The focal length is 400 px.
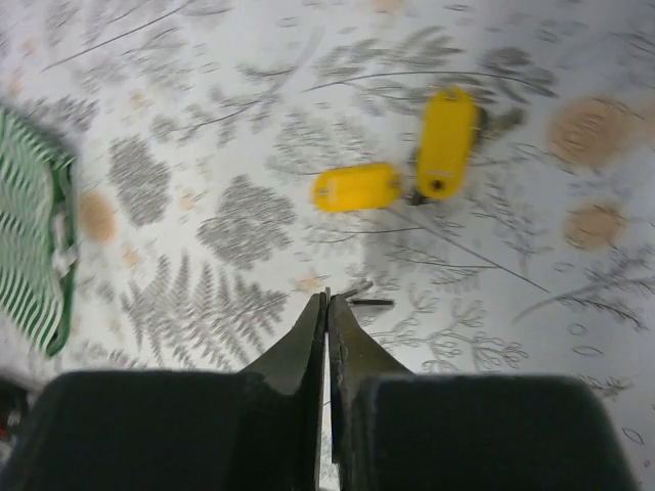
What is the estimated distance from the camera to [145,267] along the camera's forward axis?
29.4 cm

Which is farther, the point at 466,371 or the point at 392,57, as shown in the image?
the point at 466,371

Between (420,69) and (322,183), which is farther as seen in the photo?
(322,183)

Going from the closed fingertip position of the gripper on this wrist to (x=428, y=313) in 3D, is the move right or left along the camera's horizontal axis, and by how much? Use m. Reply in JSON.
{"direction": "right", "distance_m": 0.052}

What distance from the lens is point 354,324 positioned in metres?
0.108

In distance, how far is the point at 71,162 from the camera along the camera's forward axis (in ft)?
0.959

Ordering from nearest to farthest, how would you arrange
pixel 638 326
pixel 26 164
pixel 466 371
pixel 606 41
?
pixel 606 41
pixel 638 326
pixel 466 371
pixel 26 164

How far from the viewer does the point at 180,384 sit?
0.034 metres

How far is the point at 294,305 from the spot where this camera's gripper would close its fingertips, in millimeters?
100

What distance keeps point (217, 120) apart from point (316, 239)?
9.2cm

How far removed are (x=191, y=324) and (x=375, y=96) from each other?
0.661 feet

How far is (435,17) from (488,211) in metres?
0.088

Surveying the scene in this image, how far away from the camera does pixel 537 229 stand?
0.178 m

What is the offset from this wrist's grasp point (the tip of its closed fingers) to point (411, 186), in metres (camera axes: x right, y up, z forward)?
(0.040, 0.050, 0.047)

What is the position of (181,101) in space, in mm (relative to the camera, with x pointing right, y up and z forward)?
(-91, 90, 241)

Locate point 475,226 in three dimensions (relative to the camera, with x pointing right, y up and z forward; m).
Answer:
(0.068, 0.011, 0.189)

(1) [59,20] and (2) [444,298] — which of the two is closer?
(2) [444,298]

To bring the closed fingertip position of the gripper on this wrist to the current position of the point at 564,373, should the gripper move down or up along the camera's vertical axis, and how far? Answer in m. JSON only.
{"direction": "down", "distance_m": 0.041}

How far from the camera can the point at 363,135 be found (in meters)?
0.200

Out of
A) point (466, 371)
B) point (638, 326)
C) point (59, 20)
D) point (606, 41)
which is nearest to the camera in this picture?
point (606, 41)

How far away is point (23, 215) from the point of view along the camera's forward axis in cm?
32.4

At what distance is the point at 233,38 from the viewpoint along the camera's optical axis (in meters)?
0.216

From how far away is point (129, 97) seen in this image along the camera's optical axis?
0.846 ft

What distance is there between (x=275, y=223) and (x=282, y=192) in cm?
1.9

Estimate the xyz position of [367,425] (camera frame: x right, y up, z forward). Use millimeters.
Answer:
(3, -16, 36)

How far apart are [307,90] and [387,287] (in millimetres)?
112

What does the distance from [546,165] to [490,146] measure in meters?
0.024
